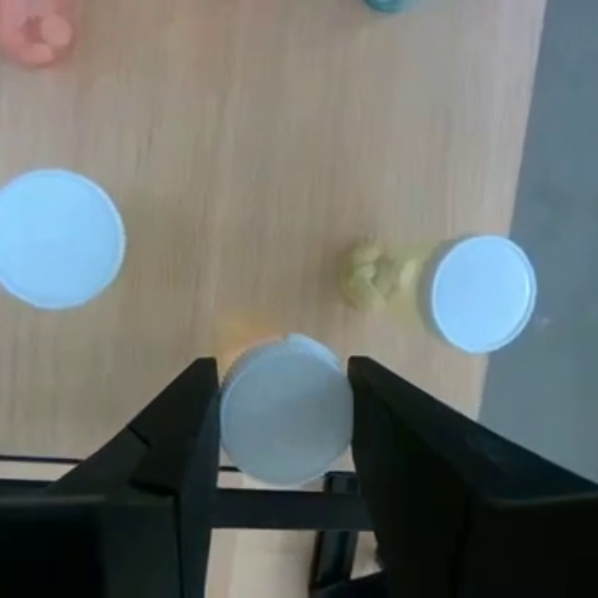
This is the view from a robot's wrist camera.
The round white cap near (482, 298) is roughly 2.6 cm across.
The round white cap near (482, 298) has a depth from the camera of 12.0 cm.
